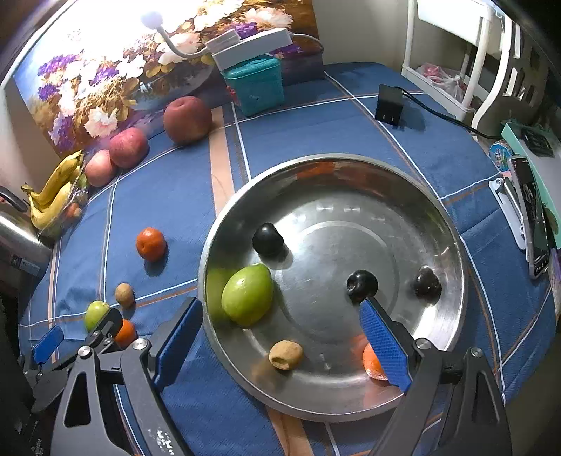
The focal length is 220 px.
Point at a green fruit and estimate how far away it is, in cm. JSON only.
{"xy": [248, 292], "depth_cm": 15.8}
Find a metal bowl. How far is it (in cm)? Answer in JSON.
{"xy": [343, 213], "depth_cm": 20.9}
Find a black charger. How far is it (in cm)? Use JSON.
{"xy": [390, 99], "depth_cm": 22.4}
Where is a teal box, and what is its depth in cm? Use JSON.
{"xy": [254, 81], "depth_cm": 24.6}
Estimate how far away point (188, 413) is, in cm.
14.9
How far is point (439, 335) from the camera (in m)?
0.130
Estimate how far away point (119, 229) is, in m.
0.252
